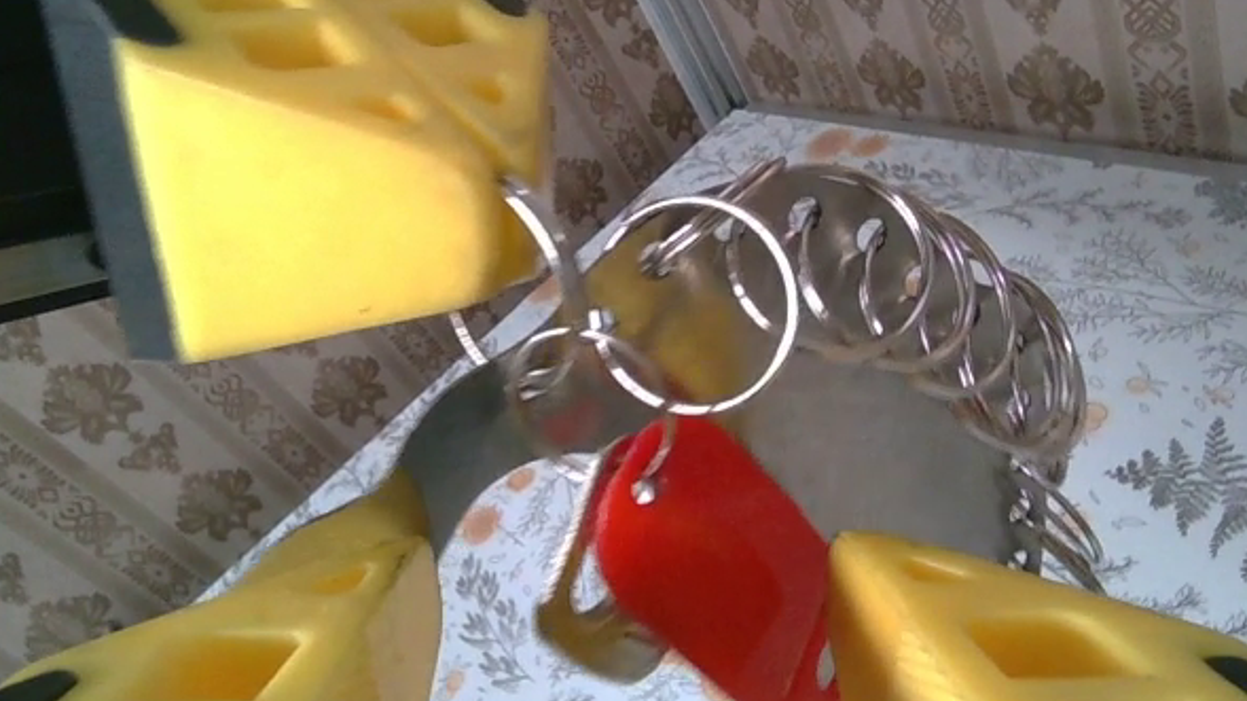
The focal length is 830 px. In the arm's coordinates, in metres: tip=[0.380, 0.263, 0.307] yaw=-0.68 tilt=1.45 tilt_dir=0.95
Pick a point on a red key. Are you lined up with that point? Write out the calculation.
Red key: at (712, 532)
Spot straight below the gripper: (632, 572)
Gap right in the image ≈ 0.008 m
Gap up in the image ≈ 0.006 m
Image right, in the arm's axes = (cos(yaw), sin(yaw)) = (cos(-0.68), sin(-0.68)) = (0.778, -0.629)
Image up, in the arm's axes = (-sin(yaw), cos(yaw)) = (0.629, 0.778)
Move = gap right × image right + gap up × image up = 0.008 × (0.778, -0.629) + 0.006 × (0.629, 0.778) = (0.010, 0.000) m
Goal = tip + move = (0.380, 0.263) + (0.010, 0.000) = (0.390, 0.263) m
Distance to move = √(0.010² + 0.000²) = 0.010 m
Lined up (within 0.02 m)? 0.010 < 0.02, so yes
